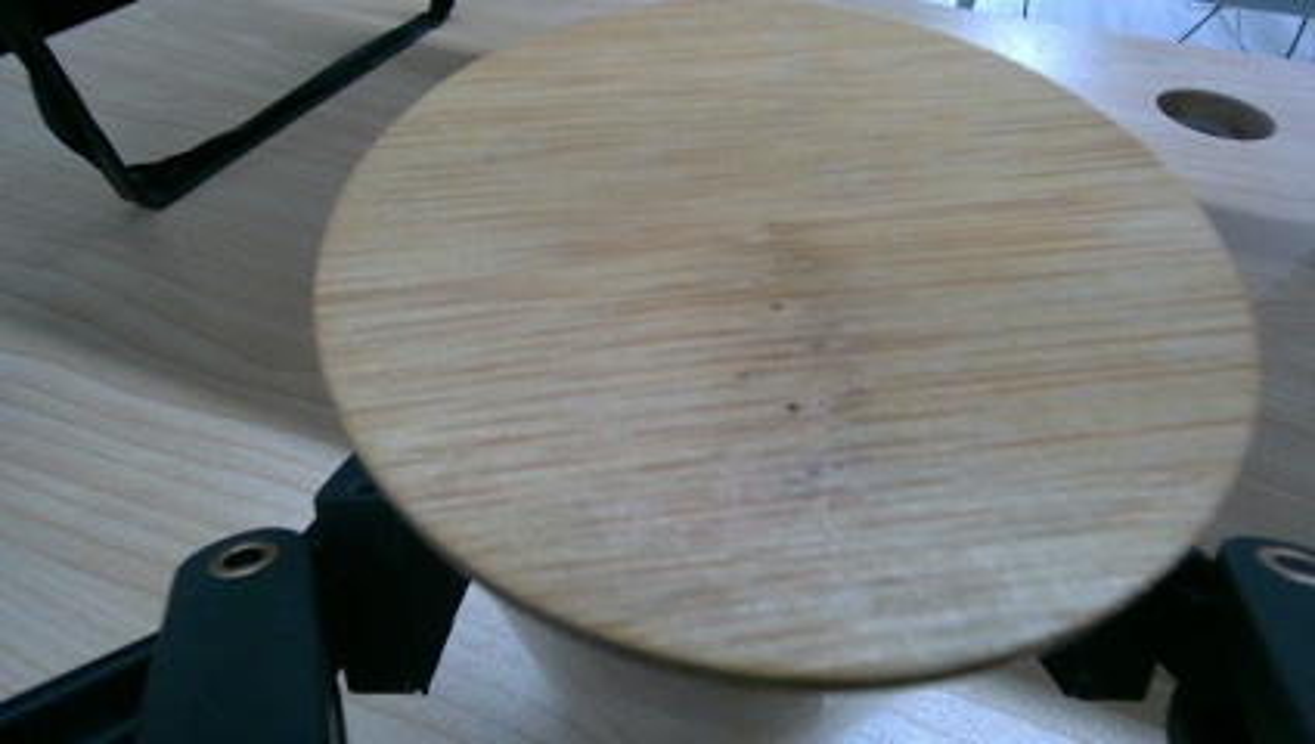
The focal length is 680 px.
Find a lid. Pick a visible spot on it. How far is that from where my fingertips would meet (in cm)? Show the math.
Where the fingertips would meet: pixel (709, 412), depth ≈ 11.2 cm
Lid: pixel (792, 327), depth ≈ 6.9 cm
Forward = object depth − fingertip depth = 6.9 − 11.2 = -4.3 cm
Right of the fingertips ≈ 0.5 cm
Down from the fingertips ≈ -1.1 cm
Straight-line distance = √(forward² + right² + down²) = √((-4.3)² + 0.5² + (-1.1)²) = 4.5 cm
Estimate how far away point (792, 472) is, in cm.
6.0
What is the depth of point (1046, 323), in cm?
6.9
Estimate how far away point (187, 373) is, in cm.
21.4
